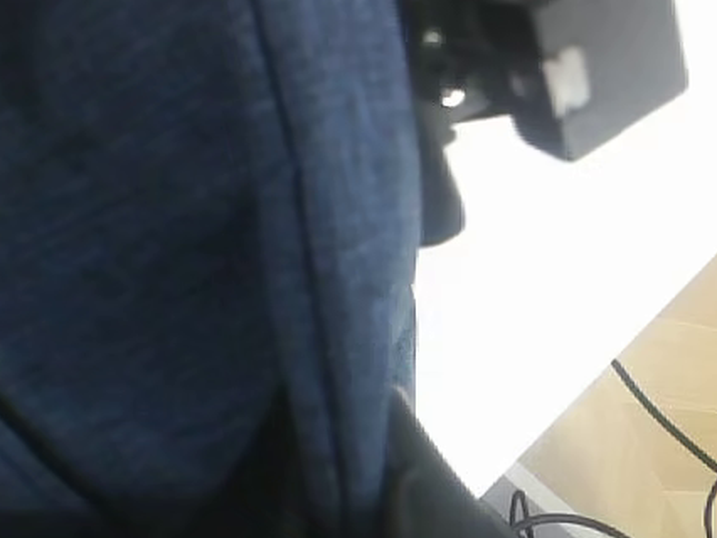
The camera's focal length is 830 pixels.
[INFO] the point at (x=610, y=347) camera range: 0.383 m
[INFO] 3D distance between the point at (x=709, y=416) and the point at (x=497, y=160): 1.385 m
[INFO] sensor-to-point at (x=463, y=261) distance: 0.340 m
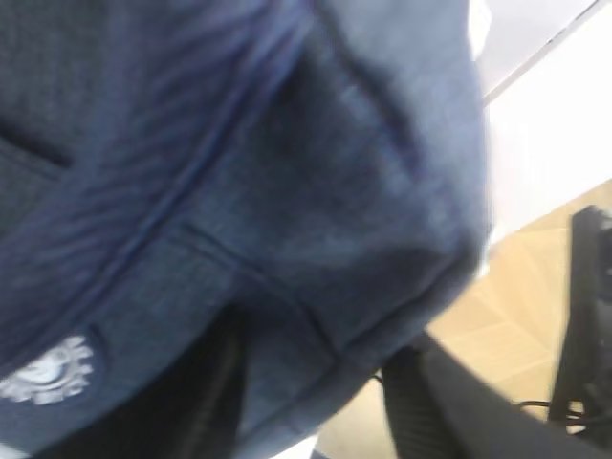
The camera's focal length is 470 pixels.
[INFO] the black stand @ (x=587, y=287) camera range: 0.385 m
[INFO] 3D distance between the point at (x=188, y=382) and the black stand @ (x=587, y=287): 0.393 m
[INFO] sensor-to-point at (x=584, y=365) distance: 0.356 m
